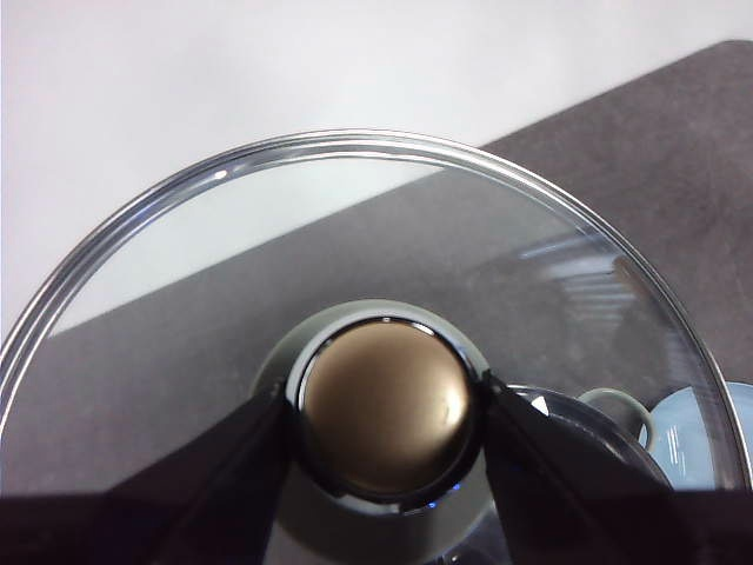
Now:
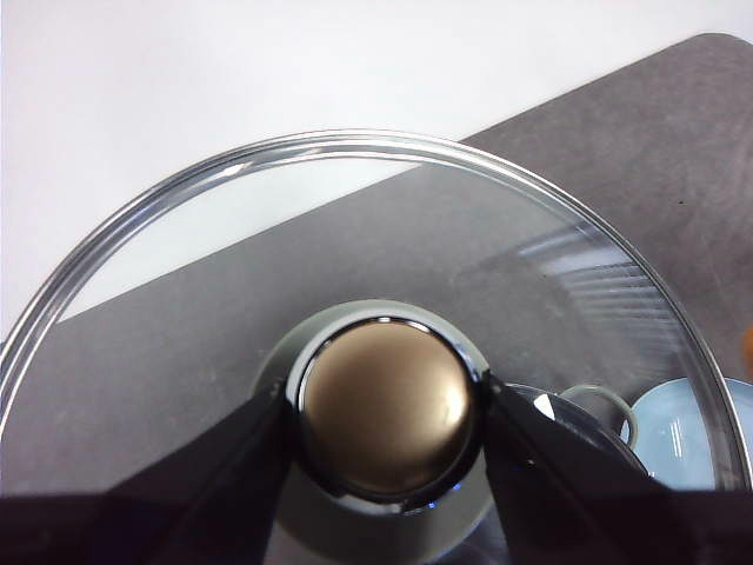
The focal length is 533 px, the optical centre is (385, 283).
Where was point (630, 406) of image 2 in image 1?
[648, 411]
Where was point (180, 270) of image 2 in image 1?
[204, 271]
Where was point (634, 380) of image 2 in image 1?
[652, 385]
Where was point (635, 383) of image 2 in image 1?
[654, 387]
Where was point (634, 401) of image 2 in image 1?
[654, 406]
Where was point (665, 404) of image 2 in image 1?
[685, 409]
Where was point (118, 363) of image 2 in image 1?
[143, 360]
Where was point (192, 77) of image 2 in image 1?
[219, 83]
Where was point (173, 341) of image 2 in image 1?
[196, 340]
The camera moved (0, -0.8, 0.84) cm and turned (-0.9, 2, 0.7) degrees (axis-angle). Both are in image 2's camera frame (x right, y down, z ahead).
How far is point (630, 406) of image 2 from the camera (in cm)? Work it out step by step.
Match in image 1: (648, 411)
Lens distortion: small
Without the rotation = (648, 411) rotated by (0.9, -2, -0.7) degrees = (626, 397)
Parallax in y = 397 − 406 = -9 px, too small to triangulate
Estimated depth ≈ 58.5 cm
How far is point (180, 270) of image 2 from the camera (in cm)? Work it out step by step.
Match in image 1: (204, 271)
Lens distortion: small
Without the rotation = (204, 271) rotated by (0.9, -2, -0.7) degrees = (183, 265)
Parallax in y = 265 − 270 = -5 px, too small to triangulate
Estimated depth ≈ 78.8 cm
